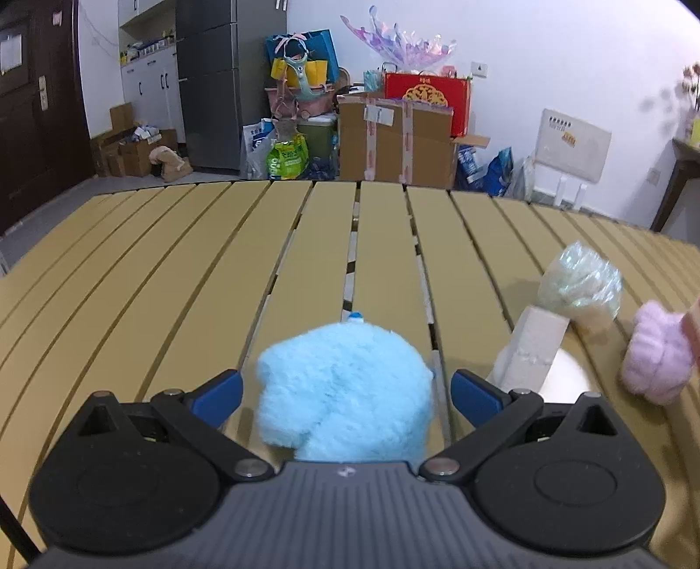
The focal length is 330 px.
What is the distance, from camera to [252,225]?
0.326 metres

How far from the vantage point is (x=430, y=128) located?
1198 millimetres

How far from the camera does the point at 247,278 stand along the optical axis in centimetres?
25.5

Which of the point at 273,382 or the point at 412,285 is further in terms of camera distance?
the point at 412,285

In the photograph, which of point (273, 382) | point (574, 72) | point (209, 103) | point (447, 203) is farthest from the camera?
point (209, 103)

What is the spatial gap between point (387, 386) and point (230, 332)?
120 millimetres

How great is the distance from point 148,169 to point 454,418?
2680mm

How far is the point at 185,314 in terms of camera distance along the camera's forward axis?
22.5 centimetres

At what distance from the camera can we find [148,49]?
1.784m

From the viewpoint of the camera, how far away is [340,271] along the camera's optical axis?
0.265 metres

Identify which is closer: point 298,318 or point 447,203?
point 298,318

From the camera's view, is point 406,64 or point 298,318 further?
point 406,64

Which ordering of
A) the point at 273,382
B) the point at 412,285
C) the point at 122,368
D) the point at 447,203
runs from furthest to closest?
the point at 447,203, the point at 412,285, the point at 122,368, the point at 273,382

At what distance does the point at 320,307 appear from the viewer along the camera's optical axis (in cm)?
23.0

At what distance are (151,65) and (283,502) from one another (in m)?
3.110

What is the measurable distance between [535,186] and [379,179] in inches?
38.40

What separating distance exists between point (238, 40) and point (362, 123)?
3.123ft

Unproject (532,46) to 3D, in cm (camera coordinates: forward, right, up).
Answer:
(117.4, 99.3, 133.1)

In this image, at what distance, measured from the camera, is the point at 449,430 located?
0.156m

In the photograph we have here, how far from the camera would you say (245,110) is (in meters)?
1.628

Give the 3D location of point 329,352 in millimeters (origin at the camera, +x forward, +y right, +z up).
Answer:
(150, -9, -27)

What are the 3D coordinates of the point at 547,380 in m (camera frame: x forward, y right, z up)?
(0.139, 0.100, -0.044)

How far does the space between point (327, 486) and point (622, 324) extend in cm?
29.6
